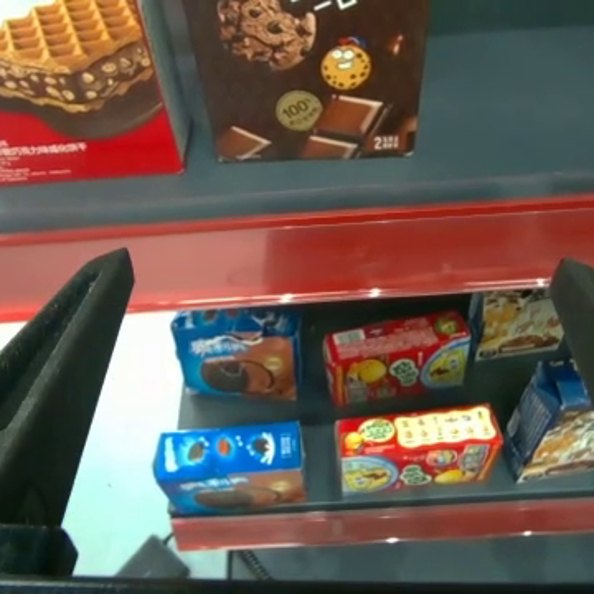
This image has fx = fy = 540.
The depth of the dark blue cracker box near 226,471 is 18.2 in.
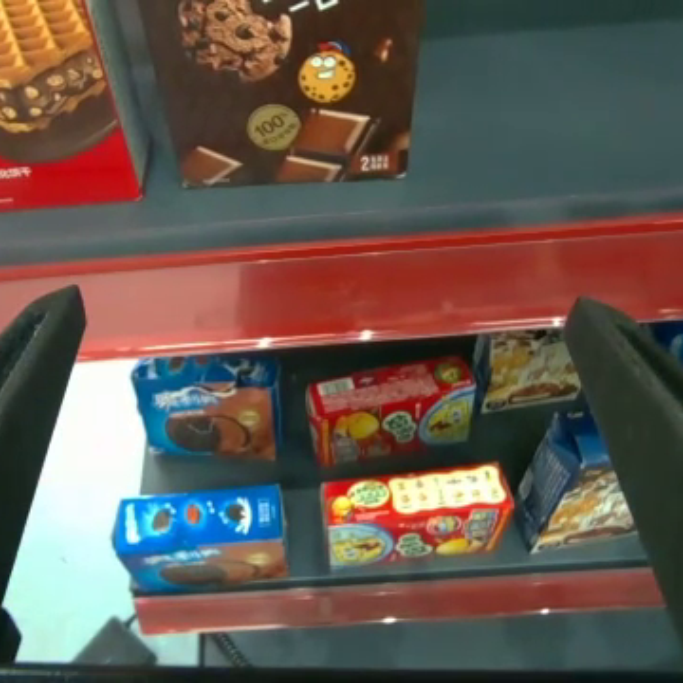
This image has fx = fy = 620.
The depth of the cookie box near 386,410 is 20.9 in.
